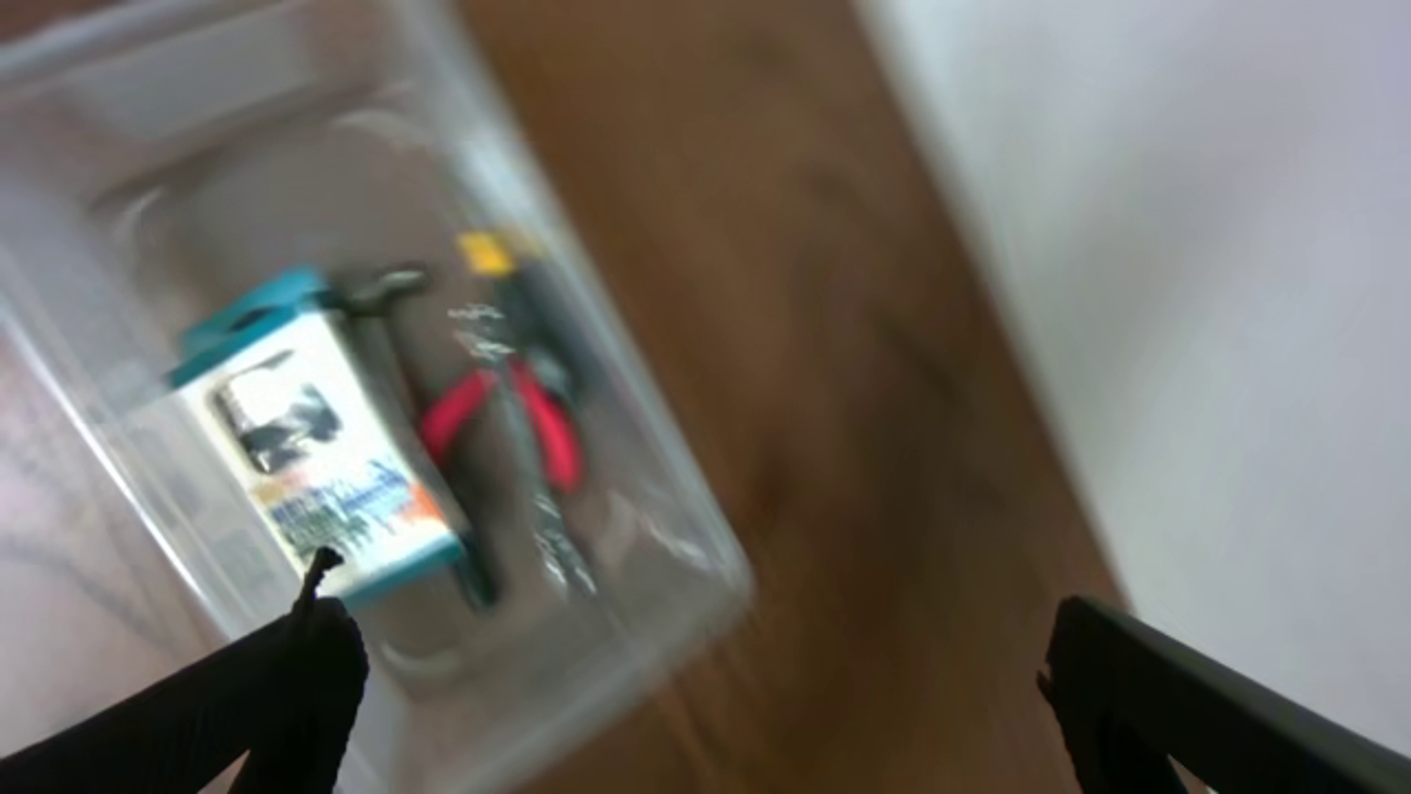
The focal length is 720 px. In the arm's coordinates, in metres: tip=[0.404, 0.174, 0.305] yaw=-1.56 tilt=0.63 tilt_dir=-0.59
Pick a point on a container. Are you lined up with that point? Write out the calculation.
Container: pixel (248, 140)
Where the gripper would land if it went straight down: (481, 498)
Gap right in the image ≈ -0.118 m
Gap up in the image ≈ 0.178 m
Image right, in the arm's axes = (cos(yaw), sin(yaw)) = (cos(-1.56), sin(-1.56)) = (0.011, -1.000)
Image up, in the arm's axes = (-sin(yaw), cos(yaw)) = (1.000, 0.011)
Move = gap right × image right + gap up × image up = -0.118 × (0.011, -1.000) + 0.178 × (1.000, 0.011) = (0.177, 0.120) m
Target = tip + move = (0.404, 0.174) + (0.177, 0.120) = (0.581, 0.294) m
Length of the move = √(0.177² + 0.120²) = 0.214 m
Lined up (within 0.02 m)? 0.214 ≥ 0.02, so no
